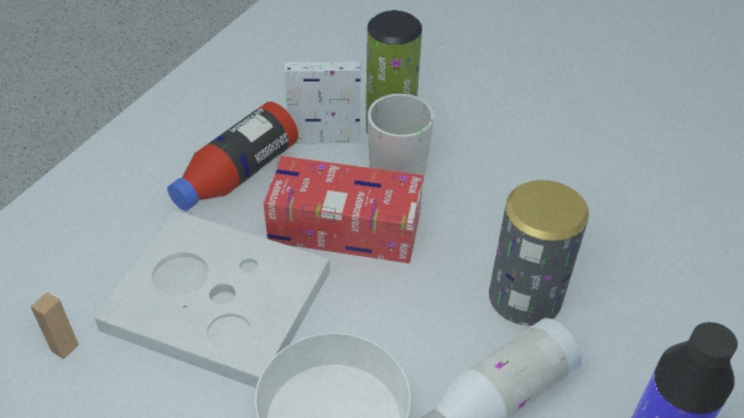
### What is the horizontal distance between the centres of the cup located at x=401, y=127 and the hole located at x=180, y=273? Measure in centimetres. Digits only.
24.6

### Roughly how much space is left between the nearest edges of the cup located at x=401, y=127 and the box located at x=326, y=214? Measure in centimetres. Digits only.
1.5

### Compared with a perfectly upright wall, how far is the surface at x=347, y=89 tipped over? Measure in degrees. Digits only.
0

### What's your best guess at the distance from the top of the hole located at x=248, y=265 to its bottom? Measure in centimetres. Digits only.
0.5

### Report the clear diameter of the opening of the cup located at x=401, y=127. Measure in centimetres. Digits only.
5.7

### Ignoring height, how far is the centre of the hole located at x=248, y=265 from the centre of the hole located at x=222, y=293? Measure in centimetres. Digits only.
3.9

